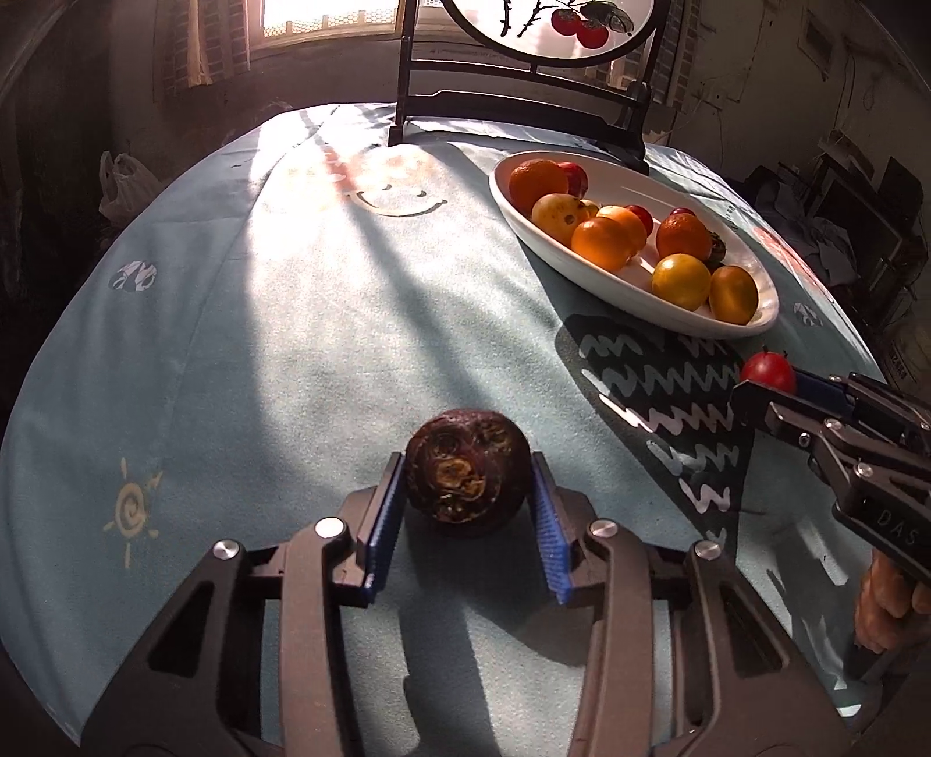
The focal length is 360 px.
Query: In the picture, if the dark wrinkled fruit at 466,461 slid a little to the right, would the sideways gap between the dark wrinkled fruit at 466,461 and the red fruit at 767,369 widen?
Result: no
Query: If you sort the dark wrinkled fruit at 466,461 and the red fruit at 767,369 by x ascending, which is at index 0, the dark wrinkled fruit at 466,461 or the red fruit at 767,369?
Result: the dark wrinkled fruit
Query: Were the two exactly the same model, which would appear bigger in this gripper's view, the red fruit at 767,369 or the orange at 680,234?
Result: the red fruit
